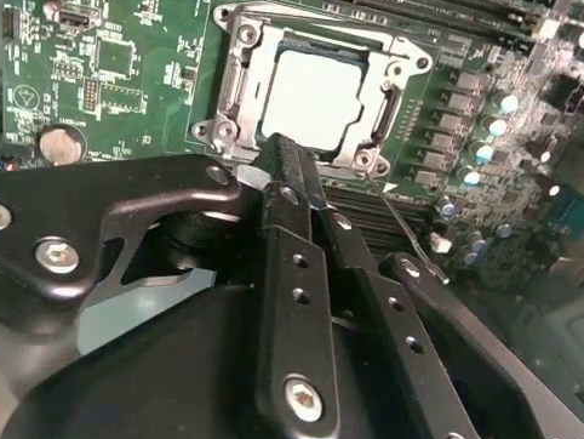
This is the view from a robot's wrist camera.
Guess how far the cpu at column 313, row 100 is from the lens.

~224 mm

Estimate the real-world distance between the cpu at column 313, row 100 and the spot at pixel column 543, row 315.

~160 mm

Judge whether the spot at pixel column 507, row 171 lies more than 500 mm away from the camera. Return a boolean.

false

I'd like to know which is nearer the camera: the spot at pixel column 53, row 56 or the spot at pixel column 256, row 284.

the spot at pixel column 256, row 284

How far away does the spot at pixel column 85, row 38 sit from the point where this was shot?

~208 mm

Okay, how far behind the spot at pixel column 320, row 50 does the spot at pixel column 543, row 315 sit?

~39 mm

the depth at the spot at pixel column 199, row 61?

~218 mm

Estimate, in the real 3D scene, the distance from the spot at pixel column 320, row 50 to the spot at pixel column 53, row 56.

~124 mm

